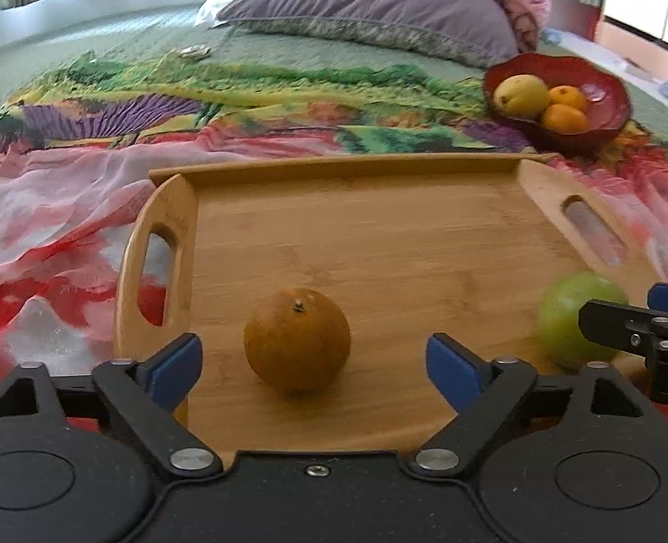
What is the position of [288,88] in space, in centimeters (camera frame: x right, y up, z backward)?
(-5.8, 23.2, -49.4)

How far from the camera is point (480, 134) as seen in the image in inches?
17.11

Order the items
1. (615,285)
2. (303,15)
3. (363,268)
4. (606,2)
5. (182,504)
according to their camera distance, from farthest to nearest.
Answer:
(606,2) > (303,15) > (363,268) > (615,285) > (182,504)

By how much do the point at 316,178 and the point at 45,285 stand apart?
0.23 meters

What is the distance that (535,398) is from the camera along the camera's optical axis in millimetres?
86

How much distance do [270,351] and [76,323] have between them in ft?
0.44

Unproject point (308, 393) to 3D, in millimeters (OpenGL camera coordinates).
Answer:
(-12, -62, -206)

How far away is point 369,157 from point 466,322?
17.2 centimetres

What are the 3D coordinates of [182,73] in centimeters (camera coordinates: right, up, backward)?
(-23.4, 30.4, -56.2)

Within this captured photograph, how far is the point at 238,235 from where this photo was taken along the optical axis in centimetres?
29.0

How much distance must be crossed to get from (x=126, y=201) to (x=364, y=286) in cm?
19.5

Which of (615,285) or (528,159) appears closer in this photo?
(615,285)

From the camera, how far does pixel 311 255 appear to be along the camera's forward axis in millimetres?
281

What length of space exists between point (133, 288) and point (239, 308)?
2.52 inches

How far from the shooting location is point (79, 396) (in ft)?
0.27

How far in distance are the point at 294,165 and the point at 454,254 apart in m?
0.15

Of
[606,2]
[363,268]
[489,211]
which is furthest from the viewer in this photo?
[606,2]

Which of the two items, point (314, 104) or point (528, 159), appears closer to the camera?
point (528, 159)

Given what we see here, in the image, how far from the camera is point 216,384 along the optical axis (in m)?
0.20

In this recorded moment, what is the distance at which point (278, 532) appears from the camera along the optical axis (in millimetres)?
48

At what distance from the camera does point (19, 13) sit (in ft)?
3.38

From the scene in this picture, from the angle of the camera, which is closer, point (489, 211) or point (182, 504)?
point (182, 504)

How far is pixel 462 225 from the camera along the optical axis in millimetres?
314
